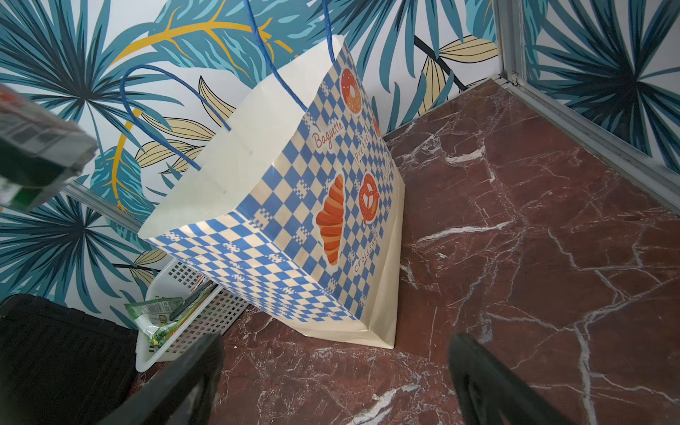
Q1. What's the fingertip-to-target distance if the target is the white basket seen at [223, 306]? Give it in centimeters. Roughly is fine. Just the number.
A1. 44

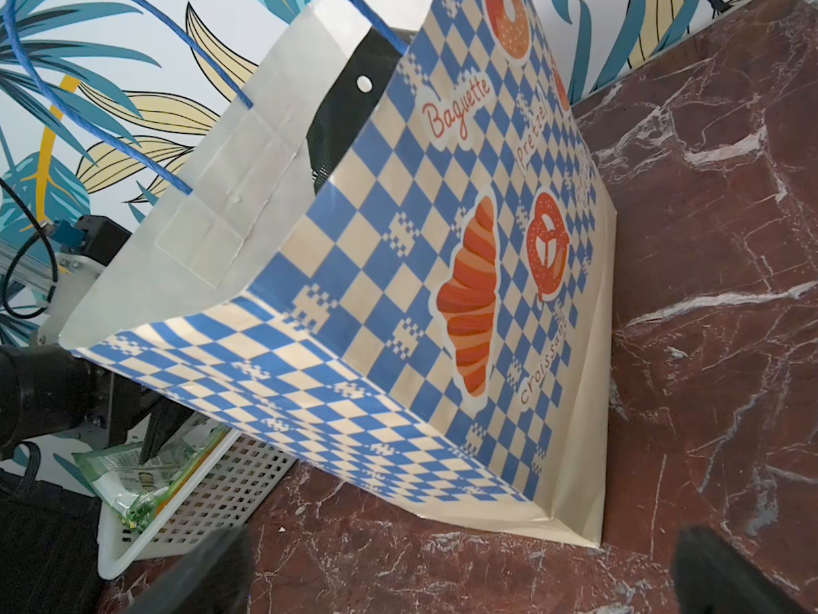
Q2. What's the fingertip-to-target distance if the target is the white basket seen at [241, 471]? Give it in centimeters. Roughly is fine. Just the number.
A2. 44

